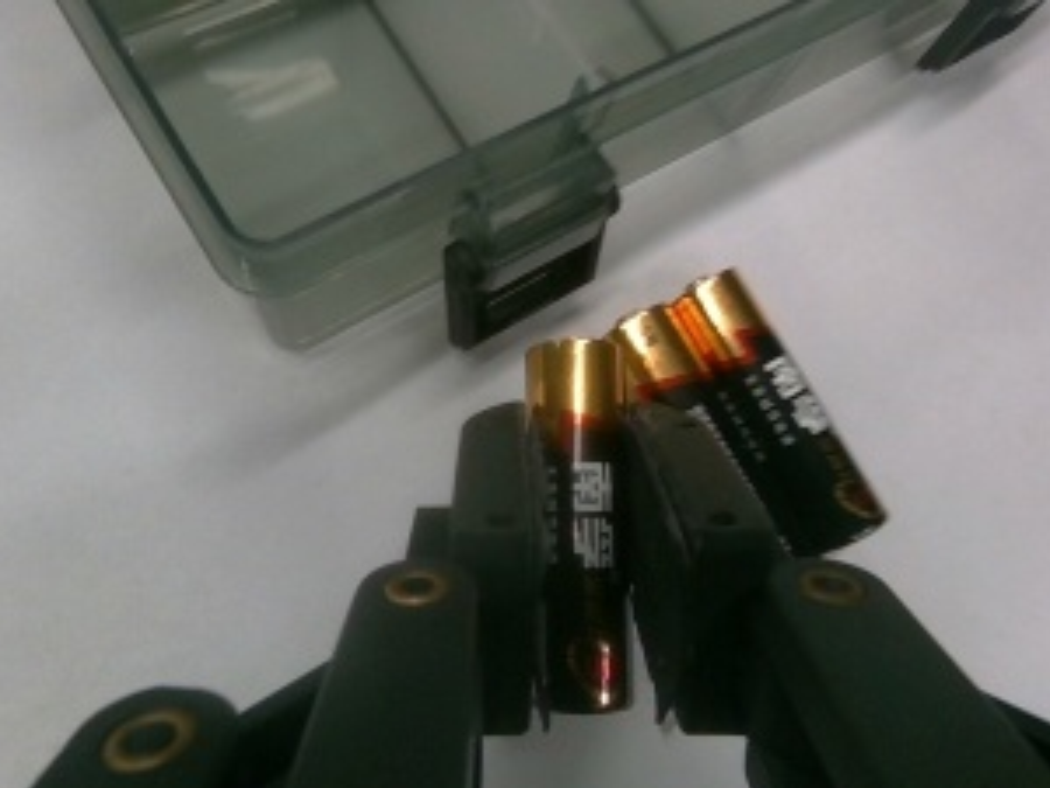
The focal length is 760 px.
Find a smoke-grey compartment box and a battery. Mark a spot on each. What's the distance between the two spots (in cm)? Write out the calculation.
Smoke-grey compartment box: pixel (376, 134), depth ~ 13.4 cm
Battery: pixel (572, 365), depth ~ 9.7 cm
Difference in the image plane ~ 5.4 cm
Depth difference = 13.4 - 9.7 = 3.7 cm
Total distance = sqrt(difference in the image plane**2 + depth difference**2) = sqrt(5.4**2 + 3.7**2) = 6.5 cm
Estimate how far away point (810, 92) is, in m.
0.156
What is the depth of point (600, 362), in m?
0.098
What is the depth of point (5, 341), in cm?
11.5
